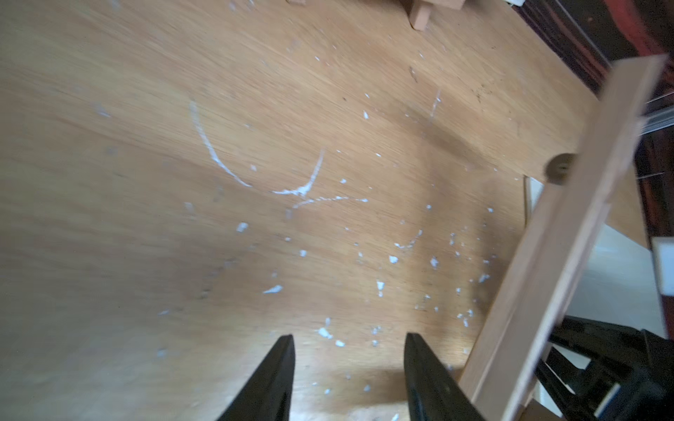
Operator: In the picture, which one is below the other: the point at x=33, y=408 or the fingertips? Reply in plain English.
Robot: In the picture, the point at x=33, y=408 is below the fingertips.
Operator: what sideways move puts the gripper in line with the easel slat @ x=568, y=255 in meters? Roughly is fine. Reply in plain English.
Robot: The left/right displacement of the easel slat @ x=568, y=255 relative to the tool tip is 0.14 meters to the right.
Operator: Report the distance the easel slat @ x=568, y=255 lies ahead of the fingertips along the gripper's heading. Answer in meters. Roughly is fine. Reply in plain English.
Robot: In the pointing direction, the distance still to close between the jaws and the easel slat @ x=568, y=255 is 0.06 meters.
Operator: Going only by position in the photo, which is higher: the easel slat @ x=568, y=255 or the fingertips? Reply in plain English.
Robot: The easel slat @ x=568, y=255 is higher in the photo.
